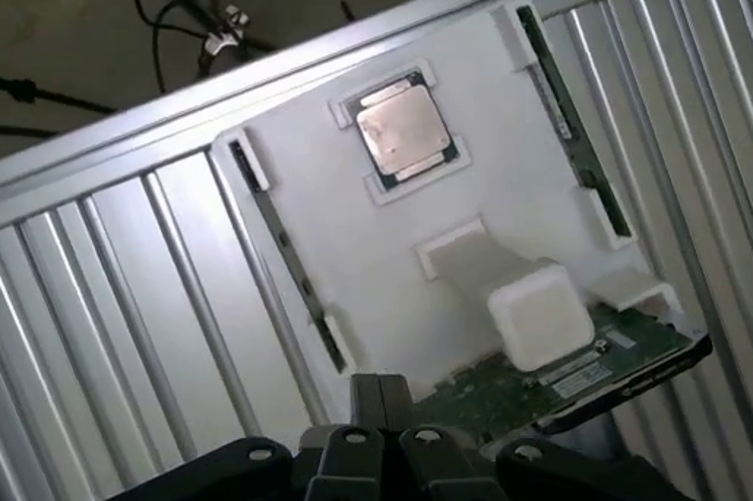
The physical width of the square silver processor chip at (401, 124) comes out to 43 mm.
